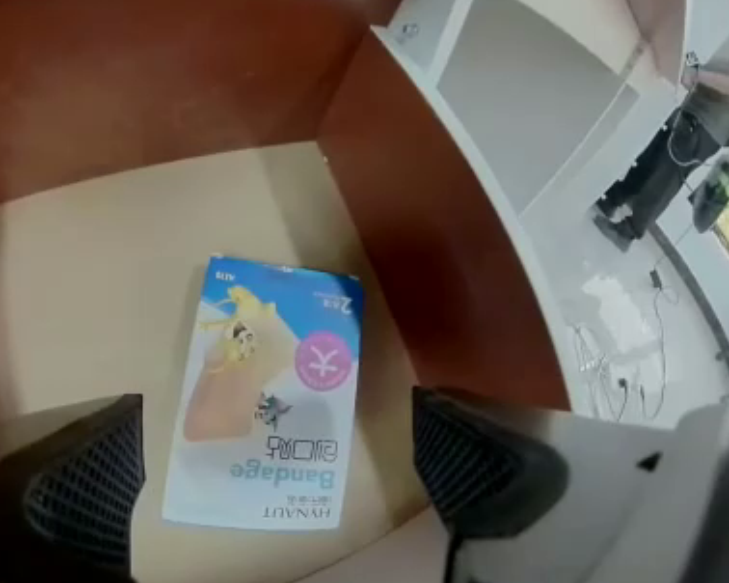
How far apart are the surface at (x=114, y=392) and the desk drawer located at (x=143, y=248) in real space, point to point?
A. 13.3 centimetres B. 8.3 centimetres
B
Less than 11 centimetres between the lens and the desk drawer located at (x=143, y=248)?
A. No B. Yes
A
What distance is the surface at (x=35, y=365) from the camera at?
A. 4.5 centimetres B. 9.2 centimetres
B
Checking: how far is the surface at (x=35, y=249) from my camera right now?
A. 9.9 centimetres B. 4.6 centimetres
A
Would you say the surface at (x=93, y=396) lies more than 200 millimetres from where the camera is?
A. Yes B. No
B
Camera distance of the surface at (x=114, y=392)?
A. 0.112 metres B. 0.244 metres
A
